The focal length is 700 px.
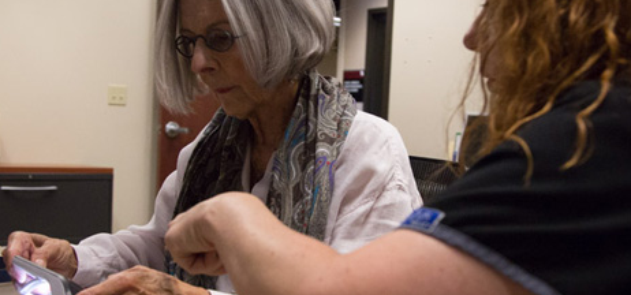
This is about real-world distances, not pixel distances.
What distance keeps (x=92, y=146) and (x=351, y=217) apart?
3.07 meters

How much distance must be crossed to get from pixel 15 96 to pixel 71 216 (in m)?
0.86

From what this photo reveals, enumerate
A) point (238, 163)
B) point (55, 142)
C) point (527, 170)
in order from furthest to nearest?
point (55, 142), point (238, 163), point (527, 170)

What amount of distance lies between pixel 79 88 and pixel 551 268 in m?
3.75

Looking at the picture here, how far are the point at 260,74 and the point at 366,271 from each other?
0.91 m

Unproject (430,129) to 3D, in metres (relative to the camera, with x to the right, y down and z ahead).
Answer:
(0.64, -0.10, 3.89)

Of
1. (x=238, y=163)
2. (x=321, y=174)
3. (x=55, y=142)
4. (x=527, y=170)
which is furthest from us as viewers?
(x=55, y=142)

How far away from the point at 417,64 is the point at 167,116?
1.47 m

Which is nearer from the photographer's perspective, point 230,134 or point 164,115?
point 230,134

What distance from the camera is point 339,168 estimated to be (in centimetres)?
133

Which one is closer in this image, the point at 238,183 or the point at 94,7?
the point at 238,183

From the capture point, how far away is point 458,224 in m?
0.55

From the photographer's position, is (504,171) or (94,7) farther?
(94,7)

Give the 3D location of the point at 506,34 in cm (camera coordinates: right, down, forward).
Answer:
(18, -11, 68)

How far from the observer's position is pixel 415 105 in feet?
13.1

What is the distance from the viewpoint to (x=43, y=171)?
322 centimetres

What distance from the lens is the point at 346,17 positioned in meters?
6.51

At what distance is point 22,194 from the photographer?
3.16 meters

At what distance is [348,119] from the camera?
4.62 feet

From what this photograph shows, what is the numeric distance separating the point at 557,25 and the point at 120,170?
375 centimetres

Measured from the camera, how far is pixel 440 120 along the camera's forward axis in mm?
3849

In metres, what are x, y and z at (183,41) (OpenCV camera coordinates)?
(-0.29, -0.24, 1.55)

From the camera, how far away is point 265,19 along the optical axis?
4.65ft
